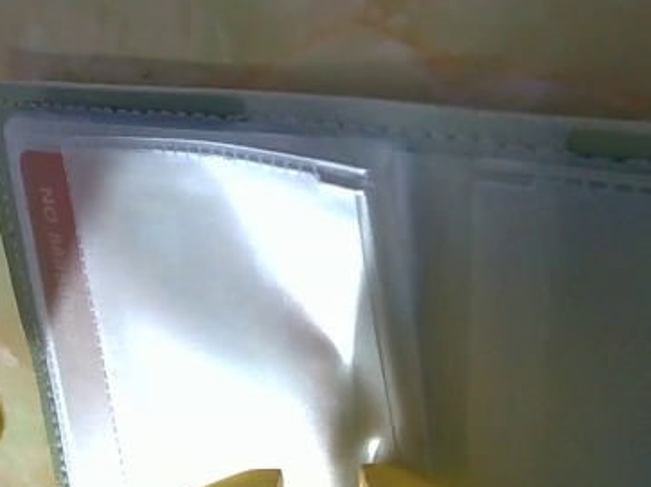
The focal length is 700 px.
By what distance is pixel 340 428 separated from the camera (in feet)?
0.316

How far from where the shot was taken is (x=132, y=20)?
10.3cm

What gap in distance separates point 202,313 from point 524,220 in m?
0.052

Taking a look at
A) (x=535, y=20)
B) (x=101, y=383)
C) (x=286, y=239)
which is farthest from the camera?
(x=101, y=383)

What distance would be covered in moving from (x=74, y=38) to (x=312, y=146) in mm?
52

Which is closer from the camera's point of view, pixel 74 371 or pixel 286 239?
pixel 286 239

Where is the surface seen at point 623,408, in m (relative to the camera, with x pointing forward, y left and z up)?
(0.073, -0.031, -0.017)

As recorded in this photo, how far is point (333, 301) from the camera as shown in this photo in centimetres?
9.0

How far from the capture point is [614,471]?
0.076 meters

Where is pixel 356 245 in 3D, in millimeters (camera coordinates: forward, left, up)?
(85, -4, 0)

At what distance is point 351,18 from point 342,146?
15 millimetres

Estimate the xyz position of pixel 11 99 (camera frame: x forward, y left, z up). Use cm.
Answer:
(12.5, 5.7, 2.6)

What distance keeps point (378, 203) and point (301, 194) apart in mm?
11

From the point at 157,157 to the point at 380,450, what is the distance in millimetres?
51

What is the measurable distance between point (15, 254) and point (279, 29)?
77 mm

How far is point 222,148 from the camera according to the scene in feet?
0.303

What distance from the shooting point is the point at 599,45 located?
6.7cm

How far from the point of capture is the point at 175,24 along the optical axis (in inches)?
3.85

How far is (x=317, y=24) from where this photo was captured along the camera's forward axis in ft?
0.276

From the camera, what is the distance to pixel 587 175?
6.8 centimetres

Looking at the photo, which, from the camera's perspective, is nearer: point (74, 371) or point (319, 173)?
point (319, 173)

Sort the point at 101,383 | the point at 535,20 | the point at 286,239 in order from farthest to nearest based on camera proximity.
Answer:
the point at 101,383
the point at 286,239
the point at 535,20
